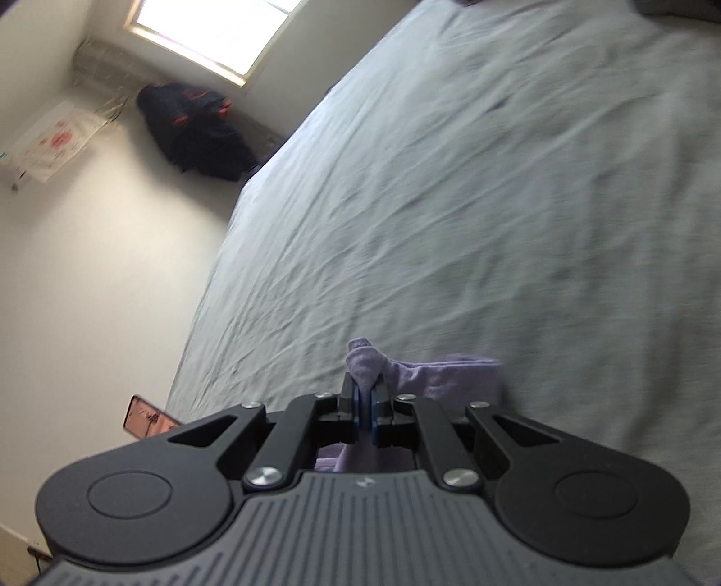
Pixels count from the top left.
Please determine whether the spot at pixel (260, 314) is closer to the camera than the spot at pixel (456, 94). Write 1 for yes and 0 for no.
0
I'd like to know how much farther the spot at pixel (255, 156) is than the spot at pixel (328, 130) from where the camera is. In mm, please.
approx. 1481 mm
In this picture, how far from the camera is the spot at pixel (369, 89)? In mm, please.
approx. 778 mm
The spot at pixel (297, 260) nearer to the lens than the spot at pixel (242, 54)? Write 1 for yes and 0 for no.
1
